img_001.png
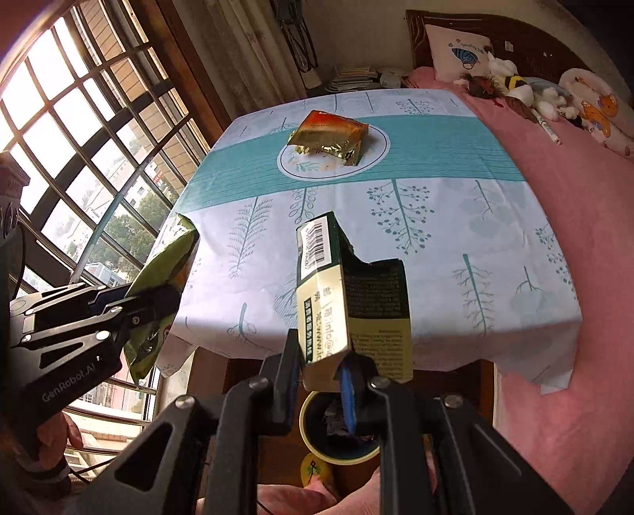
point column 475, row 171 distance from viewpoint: 28.5 centimetres.
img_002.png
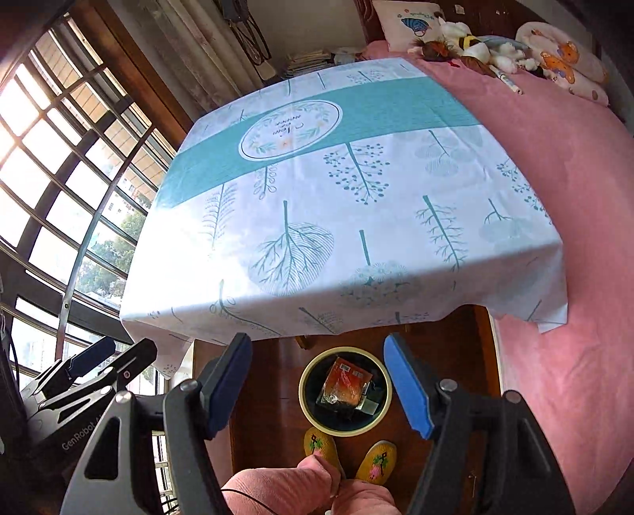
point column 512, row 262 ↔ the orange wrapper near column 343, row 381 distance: 54.8 centimetres.
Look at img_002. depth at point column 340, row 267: 23.5 centimetres.
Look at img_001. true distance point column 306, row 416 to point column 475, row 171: 65.7 centimetres.
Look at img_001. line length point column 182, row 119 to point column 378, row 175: 80.2 centimetres.
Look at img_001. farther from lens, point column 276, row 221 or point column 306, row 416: Point column 306, row 416.
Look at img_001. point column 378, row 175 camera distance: 32.2 centimetres.
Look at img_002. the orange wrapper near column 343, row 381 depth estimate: 62.3 centimetres.
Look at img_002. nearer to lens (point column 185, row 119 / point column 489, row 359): Point column 489, row 359.
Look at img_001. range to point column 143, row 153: 54.2 centimetres.
